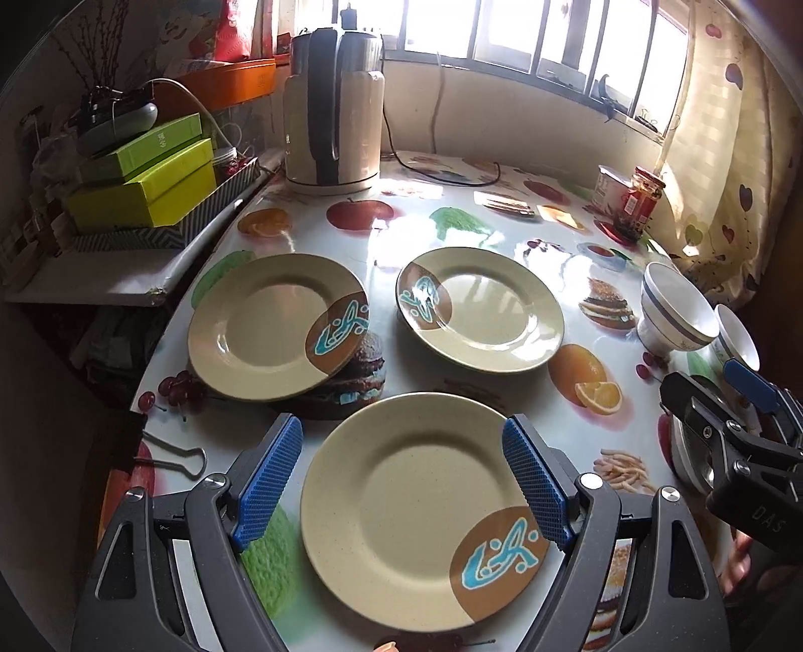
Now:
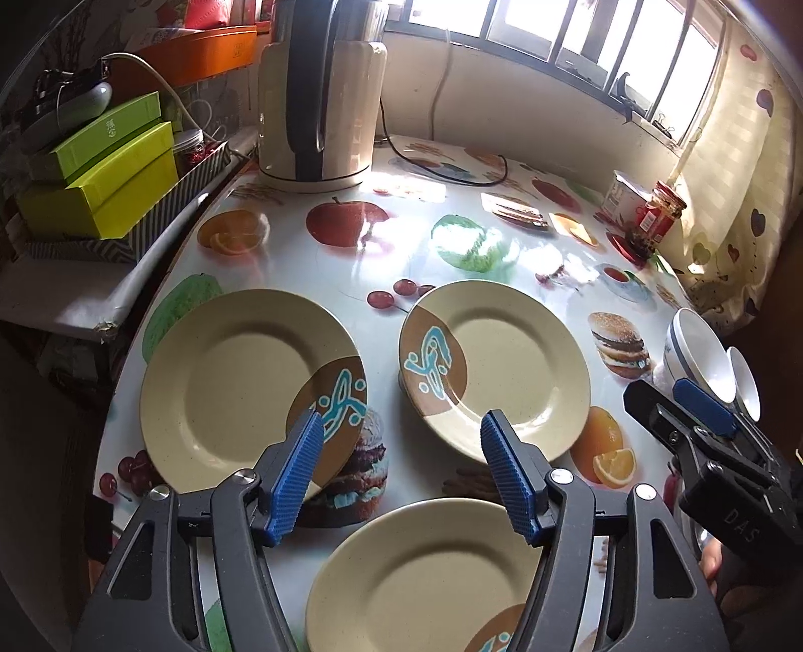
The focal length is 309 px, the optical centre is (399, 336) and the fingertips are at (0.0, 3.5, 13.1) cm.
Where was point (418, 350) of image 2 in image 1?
[410, 289]
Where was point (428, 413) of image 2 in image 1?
[418, 328]
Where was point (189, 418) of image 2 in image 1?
[228, 340]
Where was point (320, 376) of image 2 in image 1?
[335, 307]
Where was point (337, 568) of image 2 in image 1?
[332, 448]
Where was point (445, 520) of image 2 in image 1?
[432, 412]
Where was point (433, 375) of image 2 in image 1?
[423, 307]
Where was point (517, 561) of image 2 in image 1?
[503, 462]
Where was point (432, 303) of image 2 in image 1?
[424, 260]
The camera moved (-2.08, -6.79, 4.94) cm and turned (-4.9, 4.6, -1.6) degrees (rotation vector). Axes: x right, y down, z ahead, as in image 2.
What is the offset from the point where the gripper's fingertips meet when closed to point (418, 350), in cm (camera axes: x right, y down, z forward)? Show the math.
Same point in image 1: (410, 289)
Lens distortion: small
Without the rotation = (410, 289) rotated by (4.9, -4.6, 1.6) degrees = (387, 262)
Shift in y = 262 - 350 = -88 px
Pixels from centre = 262 - 336 = -74 px
Depth = (focal length * move down - pixels from centre * move ahead) / shift = (309 * (-6.79) - (-74) * 4.94) / (-88) = (-2098.11 - (-365.56)) / (-88) = -1732.55 / (-88) = 19.7 cm
Right of the camera = (x - centre x) * depth / focal length = (418 - 399) * 19.7 / 309 = 1.2 cm
Down from the camera = (y - centre y) * depth / focal length = (350 - 336) * 19.7 / 309 = 0.9 cm
From the fingertips = (right, down, depth) - fingertips = (1.2, 0.9, 19.7) - (0.0, 3.5, 13.1) = (1.2, -2.6, 6.6) cm
Between the fingers? no
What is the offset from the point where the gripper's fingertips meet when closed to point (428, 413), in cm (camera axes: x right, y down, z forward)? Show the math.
Same point in image 1: (418, 328)
Lens distortion: small
Without the rotation = (418, 328) rotated by (4.9, -4.6, 1.6) degrees = (394, 302)
Shift in y = 302 - 413 = -111 px
Pixels from centre = 302 - 336 = -34 px
Depth = (focal length * move down - pixels from centre * move ahead) / shift = (309 * (-6.79) - (-34) * 4.94) / (-111) = (-2098.11 - (-167.96)) / (-111) = -1930.15 / (-111) = 17.4 cm
Right of the camera = (x - centre x) * depth / focal length = (428 - 399) * 17.4 / 309 = 1.6 cm
Down from the camera = (y - centre y) * depth / focal length = (413 - 336) * 17.4 / 309 = 4.3 cm
From the fingertips = (right, down, depth) - fingertips = (1.6, 4.3, 17.4) - (0.0, 3.5, 13.1) = (1.6, 0.8, 4.3) cm
Between the fingers? no
